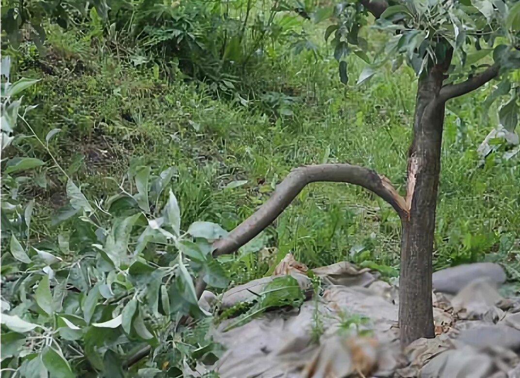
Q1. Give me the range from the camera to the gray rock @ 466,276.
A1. 322 cm

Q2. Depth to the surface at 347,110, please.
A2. 345 cm

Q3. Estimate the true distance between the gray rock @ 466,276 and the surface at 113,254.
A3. 148 cm

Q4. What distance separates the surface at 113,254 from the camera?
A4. 215 cm

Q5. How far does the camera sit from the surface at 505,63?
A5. 227 cm

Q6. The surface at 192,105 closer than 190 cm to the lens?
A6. no

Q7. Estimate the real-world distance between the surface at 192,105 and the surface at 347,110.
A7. 55 cm

